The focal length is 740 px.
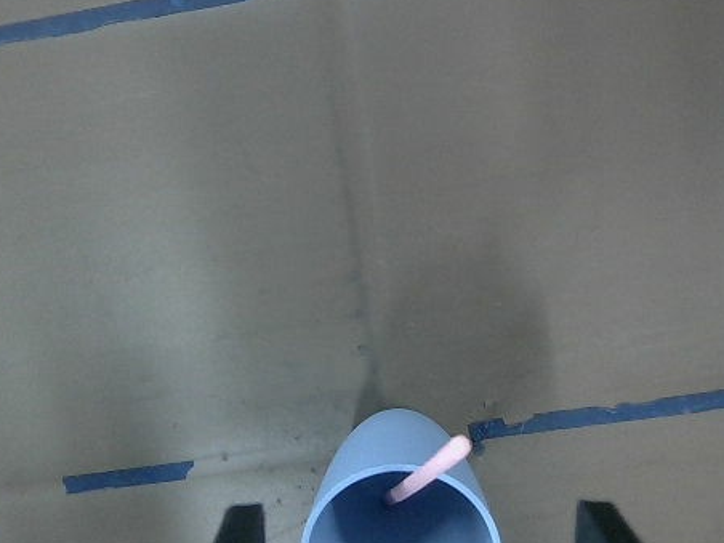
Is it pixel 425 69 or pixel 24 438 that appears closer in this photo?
pixel 425 69

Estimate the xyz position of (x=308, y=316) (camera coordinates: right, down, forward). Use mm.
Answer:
(-28, 23, 385)

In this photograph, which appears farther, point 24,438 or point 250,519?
point 24,438

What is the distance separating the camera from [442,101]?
0.363 meters

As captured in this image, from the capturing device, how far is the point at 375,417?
374 millimetres

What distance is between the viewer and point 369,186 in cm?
37.2

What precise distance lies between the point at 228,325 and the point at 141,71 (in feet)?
0.446

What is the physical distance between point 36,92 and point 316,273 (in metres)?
0.169

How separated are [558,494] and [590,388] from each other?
60 mm

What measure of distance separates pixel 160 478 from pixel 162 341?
0.076 metres

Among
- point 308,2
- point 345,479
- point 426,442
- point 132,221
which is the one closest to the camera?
point 345,479

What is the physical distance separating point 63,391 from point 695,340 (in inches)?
13.08

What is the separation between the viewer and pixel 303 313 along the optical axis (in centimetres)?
38.4

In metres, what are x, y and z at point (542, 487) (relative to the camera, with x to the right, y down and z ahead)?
(0.095, 0.114, 0.391)

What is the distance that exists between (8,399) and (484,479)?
10.22 inches

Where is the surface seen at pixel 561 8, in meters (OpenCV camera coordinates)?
(0.096, -0.126, 0.353)

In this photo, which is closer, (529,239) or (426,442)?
(426,442)

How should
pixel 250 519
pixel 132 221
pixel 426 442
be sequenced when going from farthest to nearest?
pixel 132 221
pixel 426 442
pixel 250 519

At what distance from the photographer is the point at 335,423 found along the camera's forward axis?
0.393m

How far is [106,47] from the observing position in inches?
14.55

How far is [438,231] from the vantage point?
37.3 centimetres

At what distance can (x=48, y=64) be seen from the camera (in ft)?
1.223

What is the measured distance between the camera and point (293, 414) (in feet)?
1.291
